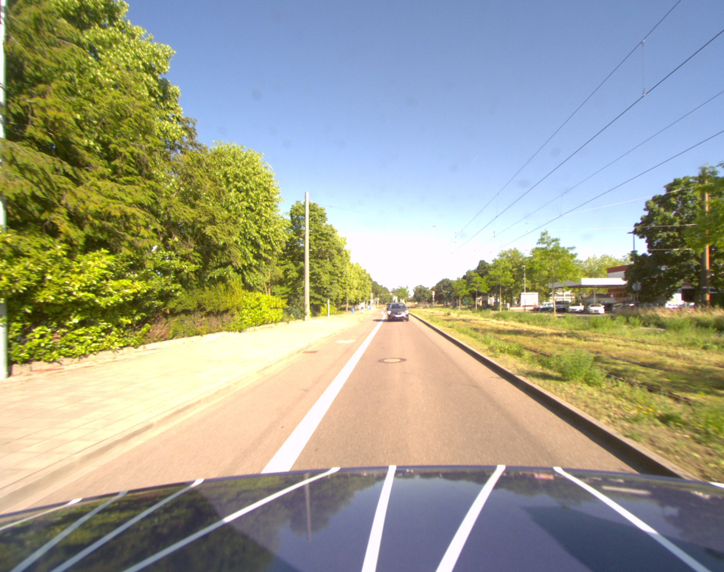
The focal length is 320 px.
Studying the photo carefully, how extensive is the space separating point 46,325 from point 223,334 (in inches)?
281

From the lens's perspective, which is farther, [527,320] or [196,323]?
[527,320]

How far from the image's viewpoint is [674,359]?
8086 mm

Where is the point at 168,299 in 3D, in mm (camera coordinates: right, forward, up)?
(-6077, 10910, -488)

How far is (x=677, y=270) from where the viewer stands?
24.7 m

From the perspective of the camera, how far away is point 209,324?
13857mm

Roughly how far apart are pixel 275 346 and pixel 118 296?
201 inches

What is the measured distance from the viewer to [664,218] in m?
25.7

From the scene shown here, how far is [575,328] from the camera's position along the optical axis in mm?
16823

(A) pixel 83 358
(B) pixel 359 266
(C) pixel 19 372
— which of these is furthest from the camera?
(B) pixel 359 266

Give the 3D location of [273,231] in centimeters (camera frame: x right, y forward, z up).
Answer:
(-561, 2181, 347)

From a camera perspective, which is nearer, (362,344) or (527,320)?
(362,344)

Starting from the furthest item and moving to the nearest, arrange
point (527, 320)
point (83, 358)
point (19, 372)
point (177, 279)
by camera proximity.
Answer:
point (527, 320) > point (177, 279) > point (83, 358) > point (19, 372)

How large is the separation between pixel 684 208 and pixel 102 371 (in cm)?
3992

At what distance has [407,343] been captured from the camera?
519 inches

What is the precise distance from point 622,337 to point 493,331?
5900 millimetres

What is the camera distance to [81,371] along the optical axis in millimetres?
7900

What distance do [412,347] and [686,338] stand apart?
10523mm

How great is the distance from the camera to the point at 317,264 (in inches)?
1190

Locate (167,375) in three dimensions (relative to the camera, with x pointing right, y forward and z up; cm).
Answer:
(-429, 755, -202)

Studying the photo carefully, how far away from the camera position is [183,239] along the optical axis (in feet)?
39.5

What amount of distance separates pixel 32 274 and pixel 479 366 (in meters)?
9.38

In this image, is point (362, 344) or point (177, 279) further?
point (362, 344)
